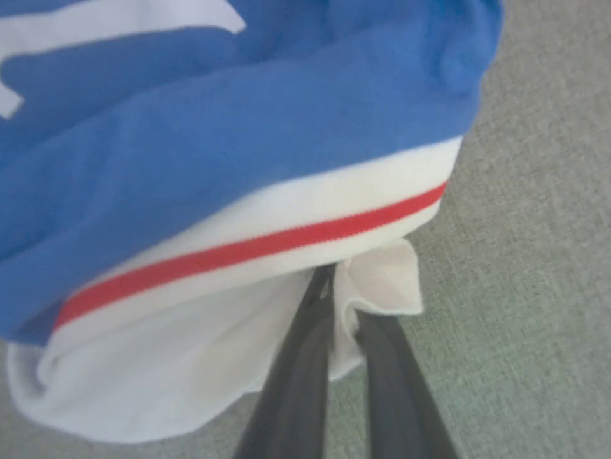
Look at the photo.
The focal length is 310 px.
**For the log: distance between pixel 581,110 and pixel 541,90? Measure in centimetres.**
1.4 cm.

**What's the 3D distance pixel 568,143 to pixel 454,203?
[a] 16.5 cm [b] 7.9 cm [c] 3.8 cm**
[c] 3.8 cm

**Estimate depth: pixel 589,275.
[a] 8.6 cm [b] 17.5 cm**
[a] 8.6 cm

